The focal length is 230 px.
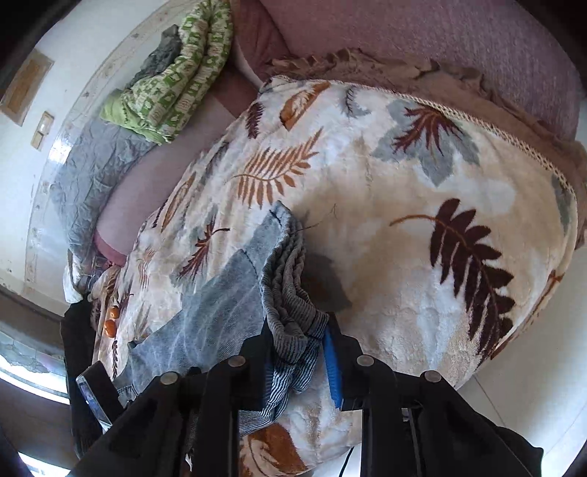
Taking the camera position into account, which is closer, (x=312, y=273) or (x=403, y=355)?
(x=403, y=355)

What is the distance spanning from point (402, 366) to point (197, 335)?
21.0cm

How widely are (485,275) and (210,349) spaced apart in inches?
10.14

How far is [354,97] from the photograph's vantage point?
27.7cm

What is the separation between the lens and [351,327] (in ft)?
0.524

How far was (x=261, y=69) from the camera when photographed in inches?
18.60

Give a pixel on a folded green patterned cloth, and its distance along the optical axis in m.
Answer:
[172,84], 0.358 m

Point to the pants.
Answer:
(286,294)

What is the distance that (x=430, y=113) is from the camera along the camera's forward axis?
0.185 metres

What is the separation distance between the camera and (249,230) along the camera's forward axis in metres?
0.275

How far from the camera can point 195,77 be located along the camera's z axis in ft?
1.300

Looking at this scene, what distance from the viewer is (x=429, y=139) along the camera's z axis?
0.176 m

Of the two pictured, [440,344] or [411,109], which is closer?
[440,344]

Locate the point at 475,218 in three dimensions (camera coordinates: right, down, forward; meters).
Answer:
(0.138, -0.032, 0.133)

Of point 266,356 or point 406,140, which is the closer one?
point 266,356

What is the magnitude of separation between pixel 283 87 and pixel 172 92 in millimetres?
280

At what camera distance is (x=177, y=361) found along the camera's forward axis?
0.805 feet

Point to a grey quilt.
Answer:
(95, 173)

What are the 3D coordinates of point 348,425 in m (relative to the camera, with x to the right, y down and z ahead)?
(0.039, 0.129, 0.136)

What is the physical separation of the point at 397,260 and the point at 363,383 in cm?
11.3

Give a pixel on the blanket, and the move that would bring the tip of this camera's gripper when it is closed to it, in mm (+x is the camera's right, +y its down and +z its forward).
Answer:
[404, 257], offset (79, -38, 27)
